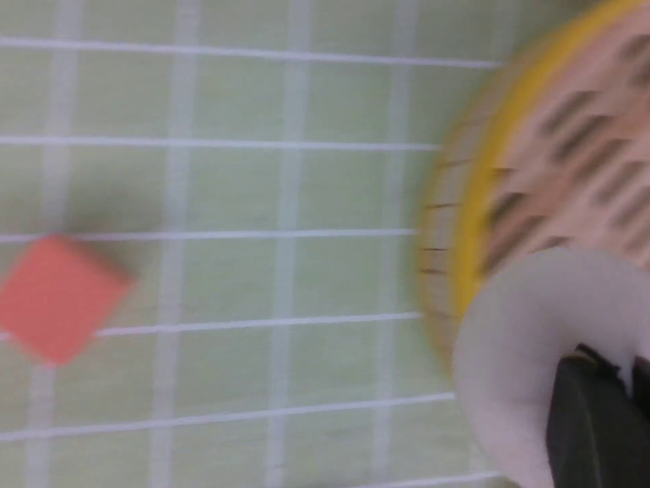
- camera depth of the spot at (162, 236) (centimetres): 26.5
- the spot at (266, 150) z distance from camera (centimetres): 27.1
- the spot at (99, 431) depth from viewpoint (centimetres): 26.0
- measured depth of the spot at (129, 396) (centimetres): 26.2
